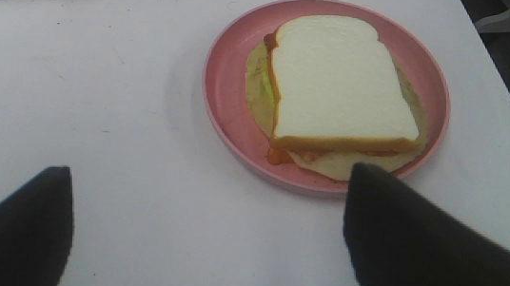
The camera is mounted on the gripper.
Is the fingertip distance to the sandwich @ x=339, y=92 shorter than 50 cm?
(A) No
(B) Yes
(B)
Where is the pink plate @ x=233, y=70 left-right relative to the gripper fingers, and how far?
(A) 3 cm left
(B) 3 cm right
(B)
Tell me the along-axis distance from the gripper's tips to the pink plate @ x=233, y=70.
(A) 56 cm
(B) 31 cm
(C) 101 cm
(B)
